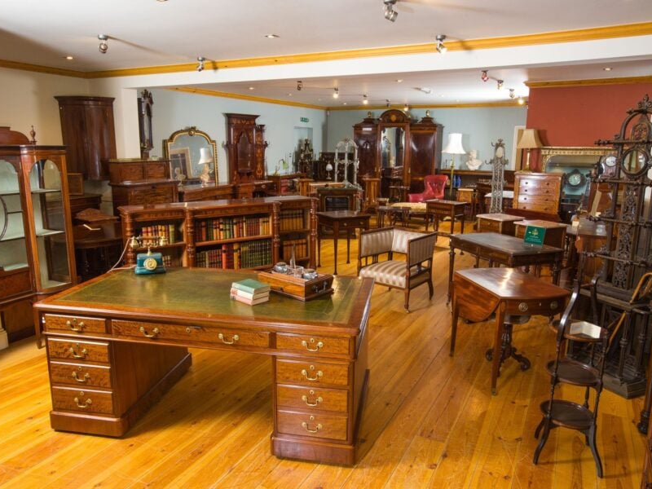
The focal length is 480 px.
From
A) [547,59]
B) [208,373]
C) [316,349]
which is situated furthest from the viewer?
[547,59]

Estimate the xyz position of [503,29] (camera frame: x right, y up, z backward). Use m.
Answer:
(1.59, 1.93, -4.34)

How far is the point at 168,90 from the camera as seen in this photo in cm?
839

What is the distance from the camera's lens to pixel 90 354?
284 centimetres

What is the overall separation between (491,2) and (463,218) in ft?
18.3

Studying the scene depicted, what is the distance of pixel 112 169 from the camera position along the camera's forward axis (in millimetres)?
6537

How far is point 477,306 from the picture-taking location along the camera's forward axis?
367cm

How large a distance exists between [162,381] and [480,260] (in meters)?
5.38

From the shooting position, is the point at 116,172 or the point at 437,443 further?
the point at 116,172

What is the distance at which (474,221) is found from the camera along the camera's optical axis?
11388 mm

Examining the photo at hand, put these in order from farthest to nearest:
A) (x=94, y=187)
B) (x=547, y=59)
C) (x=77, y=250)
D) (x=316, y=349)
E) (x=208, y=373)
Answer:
(x=94, y=187) > (x=77, y=250) > (x=547, y=59) > (x=208, y=373) > (x=316, y=349)

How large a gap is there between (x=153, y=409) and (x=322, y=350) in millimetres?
1496

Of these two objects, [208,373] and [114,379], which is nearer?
[114,379]

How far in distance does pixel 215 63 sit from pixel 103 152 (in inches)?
81.4

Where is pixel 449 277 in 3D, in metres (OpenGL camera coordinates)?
(1.45, -0.39, -5.68)

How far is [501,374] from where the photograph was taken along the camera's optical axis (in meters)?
3.91

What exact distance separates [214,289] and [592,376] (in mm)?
2326

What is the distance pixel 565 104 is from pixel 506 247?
4.84 meters

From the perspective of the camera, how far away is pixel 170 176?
7838mm

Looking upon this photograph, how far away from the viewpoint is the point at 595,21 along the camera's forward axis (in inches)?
160

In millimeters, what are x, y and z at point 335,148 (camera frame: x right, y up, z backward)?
(269, 2758, -13855)

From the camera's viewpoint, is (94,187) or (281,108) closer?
(94,187)

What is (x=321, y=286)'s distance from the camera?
3.00 meters
